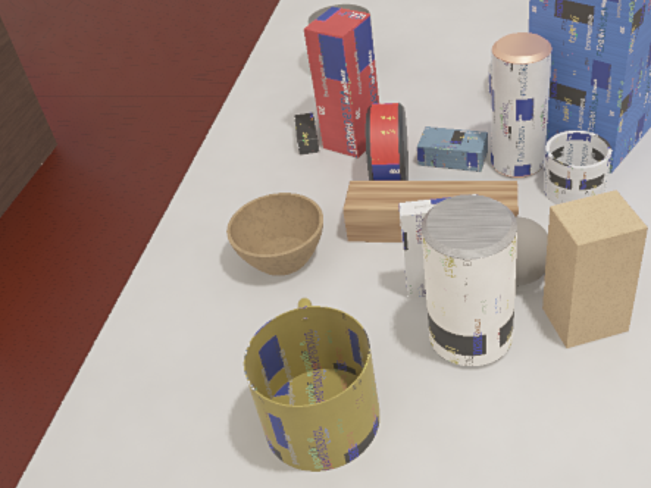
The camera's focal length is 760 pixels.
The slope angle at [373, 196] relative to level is 0 deg.
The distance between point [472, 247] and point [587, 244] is 81 mm.
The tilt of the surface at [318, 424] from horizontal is 90 deg.
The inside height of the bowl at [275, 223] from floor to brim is 37 mm.
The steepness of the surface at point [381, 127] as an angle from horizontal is 27 deg.
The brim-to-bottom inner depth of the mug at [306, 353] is 70 mm.
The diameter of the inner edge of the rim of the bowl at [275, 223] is 79 mm.
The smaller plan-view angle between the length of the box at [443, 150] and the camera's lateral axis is 20 deg.
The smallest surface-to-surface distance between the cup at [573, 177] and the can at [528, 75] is 12 mm.
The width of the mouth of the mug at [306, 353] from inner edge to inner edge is 83 mm.
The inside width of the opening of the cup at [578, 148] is 52 mm.
